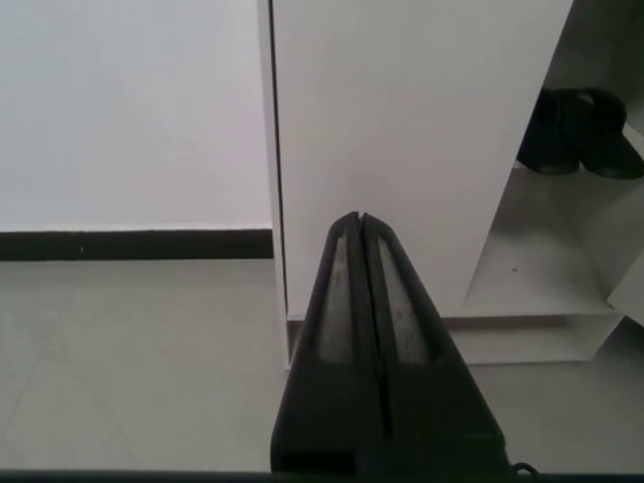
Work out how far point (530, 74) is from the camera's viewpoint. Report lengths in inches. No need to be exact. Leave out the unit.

17

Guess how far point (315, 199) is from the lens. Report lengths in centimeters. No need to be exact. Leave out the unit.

52

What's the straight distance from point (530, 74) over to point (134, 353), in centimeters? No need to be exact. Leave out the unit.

76

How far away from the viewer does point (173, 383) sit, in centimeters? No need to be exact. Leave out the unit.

77

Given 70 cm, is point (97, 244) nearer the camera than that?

no

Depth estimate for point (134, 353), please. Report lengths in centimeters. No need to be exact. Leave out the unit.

81

